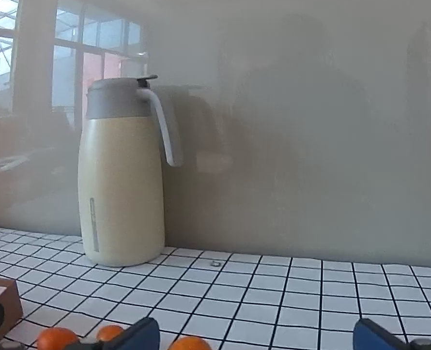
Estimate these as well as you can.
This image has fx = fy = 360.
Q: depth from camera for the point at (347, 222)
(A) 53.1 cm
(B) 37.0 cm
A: A
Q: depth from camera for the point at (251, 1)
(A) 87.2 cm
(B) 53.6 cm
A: B
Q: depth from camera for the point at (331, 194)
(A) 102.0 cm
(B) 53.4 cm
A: B
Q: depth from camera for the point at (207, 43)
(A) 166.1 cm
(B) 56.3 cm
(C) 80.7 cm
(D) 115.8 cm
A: B
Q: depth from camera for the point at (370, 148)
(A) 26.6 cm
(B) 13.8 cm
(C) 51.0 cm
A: C
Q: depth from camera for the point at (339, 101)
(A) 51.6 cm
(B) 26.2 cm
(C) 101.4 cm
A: A
